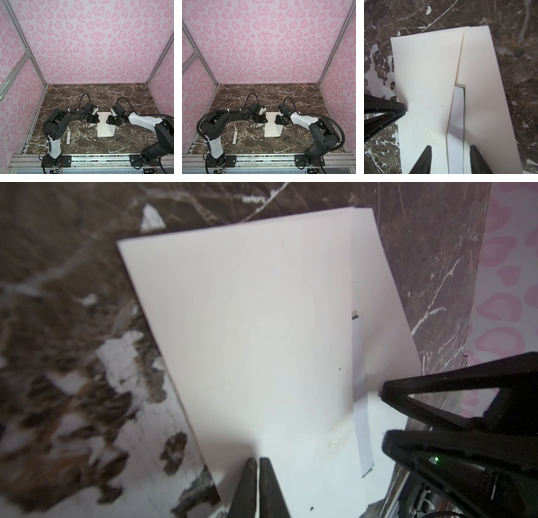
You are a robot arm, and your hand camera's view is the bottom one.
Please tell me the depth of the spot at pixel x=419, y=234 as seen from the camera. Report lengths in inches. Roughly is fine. 7 inches
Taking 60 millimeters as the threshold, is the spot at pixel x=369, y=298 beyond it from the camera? yes
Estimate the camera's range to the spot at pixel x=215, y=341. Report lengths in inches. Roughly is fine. 3 inches
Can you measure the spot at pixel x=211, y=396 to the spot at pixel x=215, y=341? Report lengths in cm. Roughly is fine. 2 centimeters
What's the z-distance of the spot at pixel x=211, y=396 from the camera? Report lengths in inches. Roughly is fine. 3 inches
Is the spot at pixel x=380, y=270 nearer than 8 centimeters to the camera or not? no
